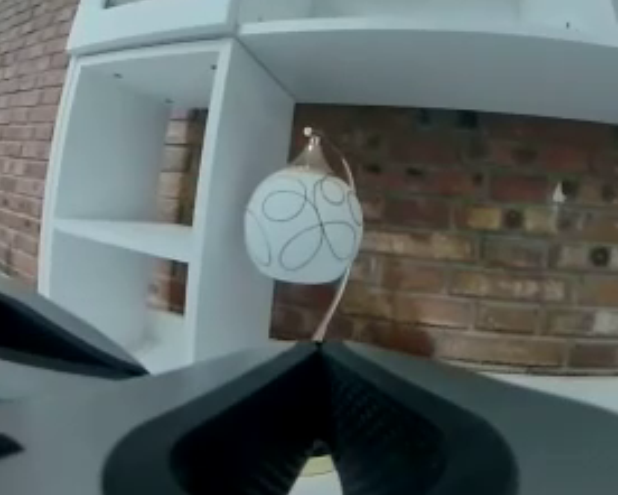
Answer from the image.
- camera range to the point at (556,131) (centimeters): 49.1
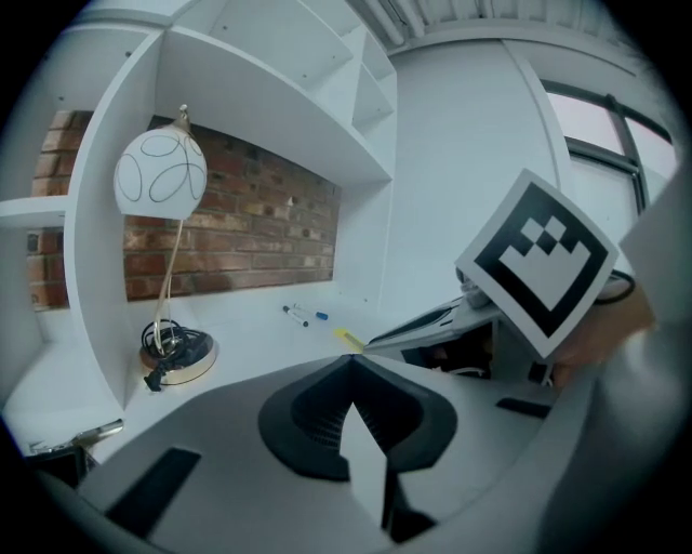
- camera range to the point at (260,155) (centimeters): 42.8
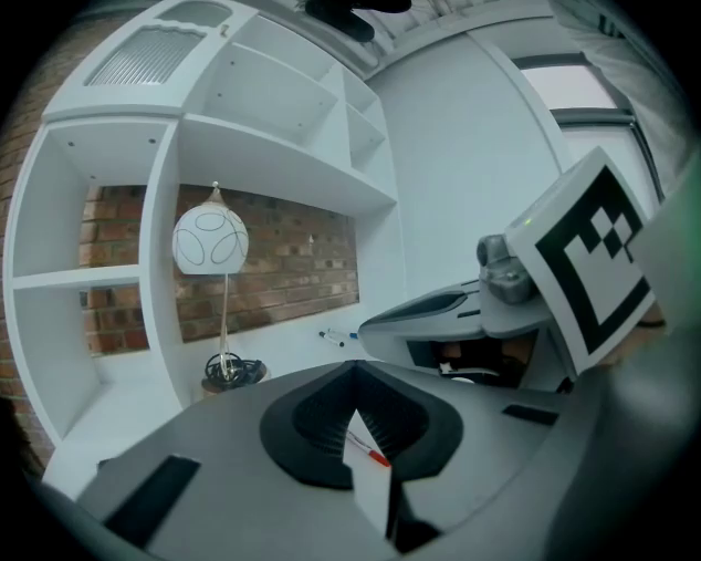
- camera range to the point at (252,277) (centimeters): 51.4
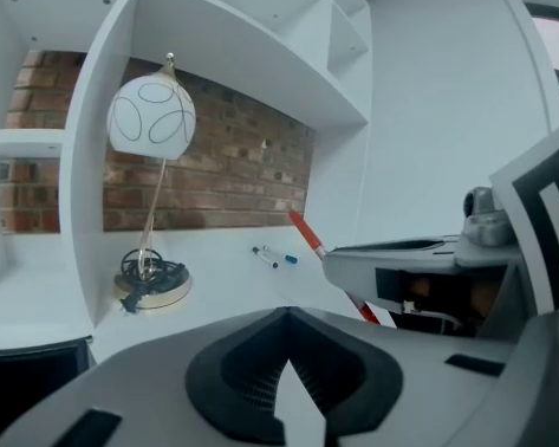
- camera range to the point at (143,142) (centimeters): 18.1
